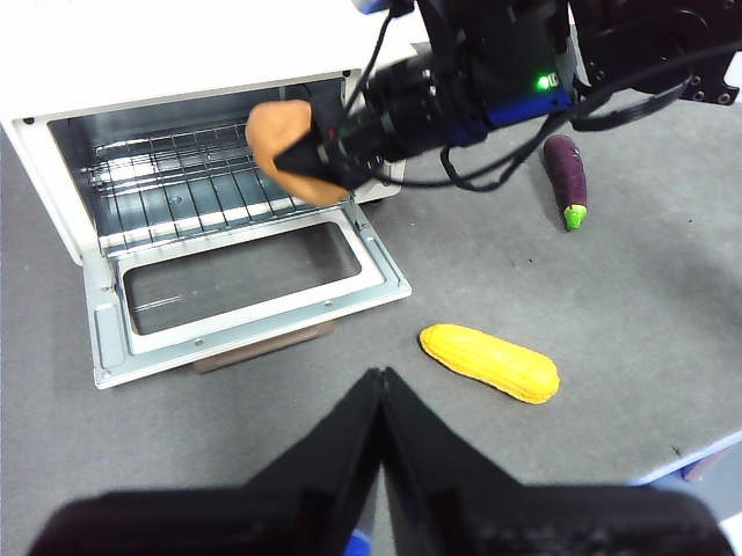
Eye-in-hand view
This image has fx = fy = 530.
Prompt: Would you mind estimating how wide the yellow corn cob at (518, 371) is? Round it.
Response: approx. 4 centimetres

